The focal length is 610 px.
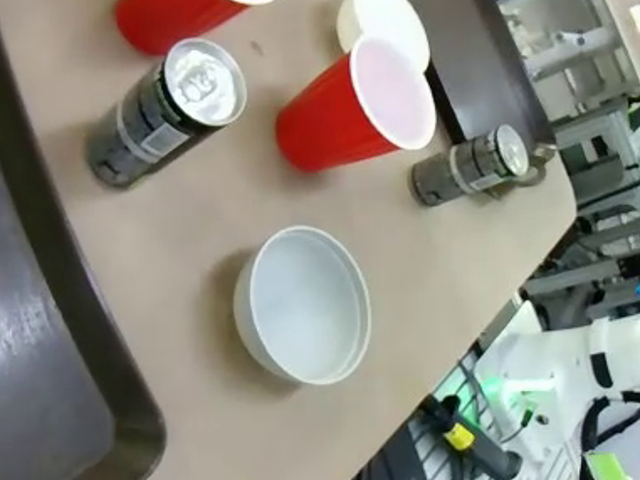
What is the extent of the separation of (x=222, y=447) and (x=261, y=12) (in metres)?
0.372

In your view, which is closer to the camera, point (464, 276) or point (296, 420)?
point (296, 420)

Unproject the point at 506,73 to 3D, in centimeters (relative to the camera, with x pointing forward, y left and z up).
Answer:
(88.1, -28.2, 25.9)

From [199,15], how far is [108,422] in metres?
0.263

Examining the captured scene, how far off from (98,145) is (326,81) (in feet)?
0.582

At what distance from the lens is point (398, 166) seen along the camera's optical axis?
0.620m

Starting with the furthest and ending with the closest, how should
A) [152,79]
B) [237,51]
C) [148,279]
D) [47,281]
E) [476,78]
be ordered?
[476,78] → [237,51] → [148,279] → [47,281] → [152,79]

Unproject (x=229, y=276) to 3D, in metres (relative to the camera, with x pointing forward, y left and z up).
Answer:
(0.439, 0.066, -0.026)

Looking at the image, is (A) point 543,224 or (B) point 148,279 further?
(A) point 543,224

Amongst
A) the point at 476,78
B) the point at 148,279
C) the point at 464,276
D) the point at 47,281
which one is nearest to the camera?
the point at 47,281

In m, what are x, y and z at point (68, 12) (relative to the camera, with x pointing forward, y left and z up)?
(0.390, 0.182, 0.161)

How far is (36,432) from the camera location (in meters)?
0.310

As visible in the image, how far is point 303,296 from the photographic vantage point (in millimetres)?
471

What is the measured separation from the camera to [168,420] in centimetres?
37.5

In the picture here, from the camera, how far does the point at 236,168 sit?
0.468 metres

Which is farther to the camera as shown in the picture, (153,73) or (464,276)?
(464,276)

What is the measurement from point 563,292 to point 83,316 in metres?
2.745

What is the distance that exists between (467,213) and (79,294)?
47.6 cm

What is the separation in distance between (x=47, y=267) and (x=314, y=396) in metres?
0.230

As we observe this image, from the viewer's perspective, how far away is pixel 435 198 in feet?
2.056

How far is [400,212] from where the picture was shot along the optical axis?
1.972 feet

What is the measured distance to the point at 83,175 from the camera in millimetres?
375

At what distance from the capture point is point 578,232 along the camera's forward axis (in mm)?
2600
